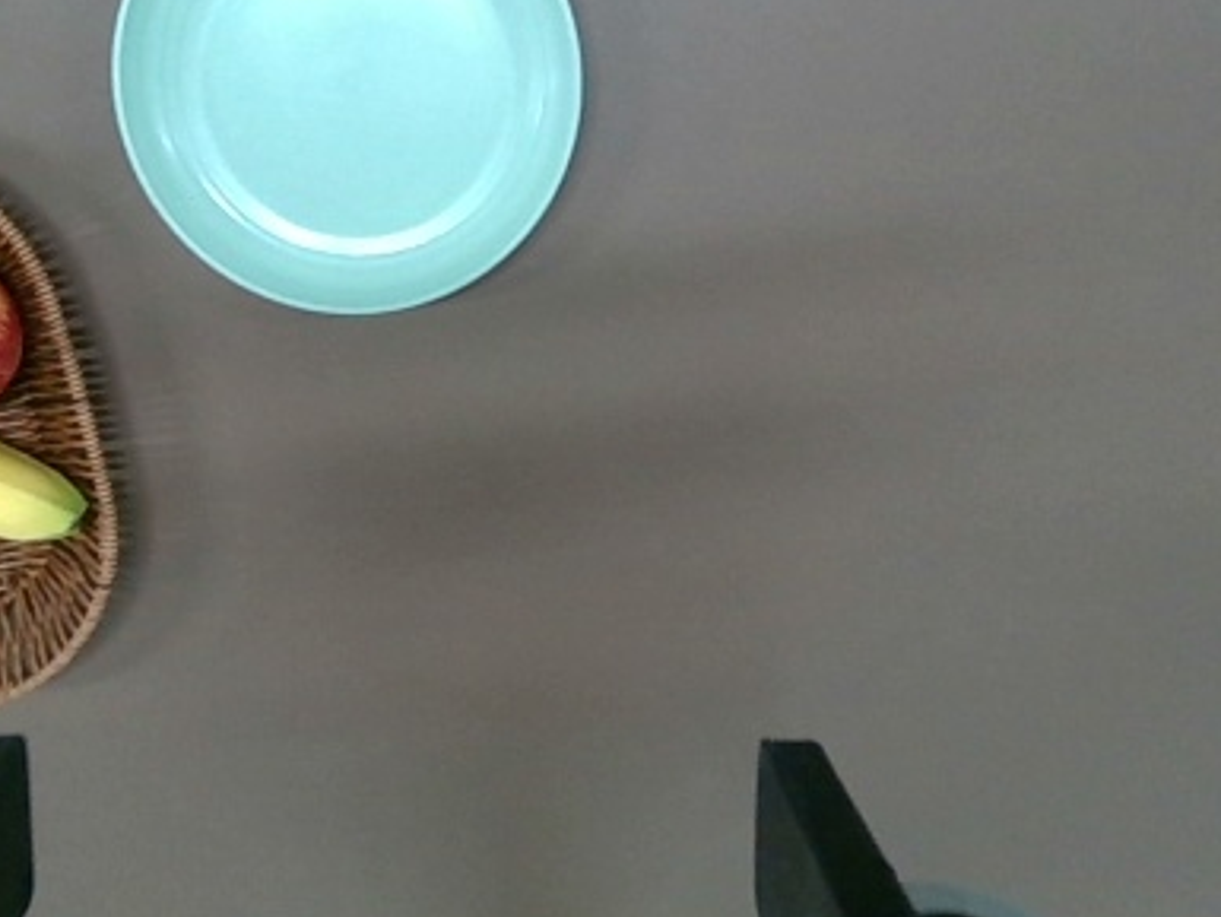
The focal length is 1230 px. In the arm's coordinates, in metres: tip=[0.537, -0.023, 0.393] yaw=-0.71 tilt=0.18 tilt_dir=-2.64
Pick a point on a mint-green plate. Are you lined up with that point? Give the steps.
Mint-green plate: at (344, 39)
Going straight down, the gripper lands at: (507, 220)
Offset right in the picture ≈ -0.070 m
Offset up in the picture ≈ 0.077 m
Picture right, in the arm's axes = (cos(yaw), sin(yaw)) = (cos(-0.71), sin(-0.71)) = (0.758, -0.652)
Picture up, in the arm's axes = (-sin(yaw), cos(yaw)) = (0.652, 0.758)
Move = offset right × picture right + offset up × picture up = -0.070 × (0.758, -0.652) + 0.077 × (0.652, 0.758) = (-0.003, 0.104) m
Goal = tip + move = (0.537, -0.023) + (-0.003, 0.104) = (0.534, 0.081) m
Length of the move = √((-0.003)² + 0.104²) = 0.104 m
Lined up (within 0.02 m)? 0.104 ≥ 0.02, so no
